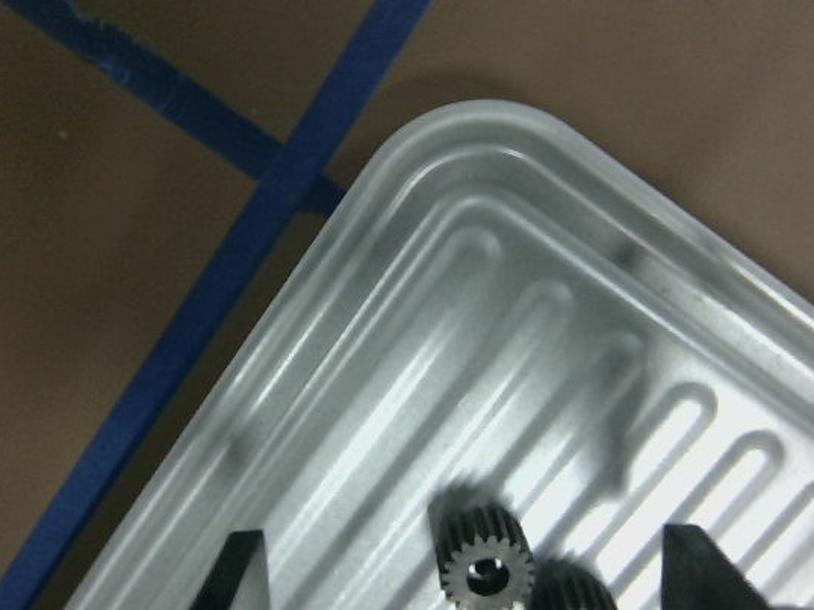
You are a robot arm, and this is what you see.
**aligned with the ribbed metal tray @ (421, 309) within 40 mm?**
no

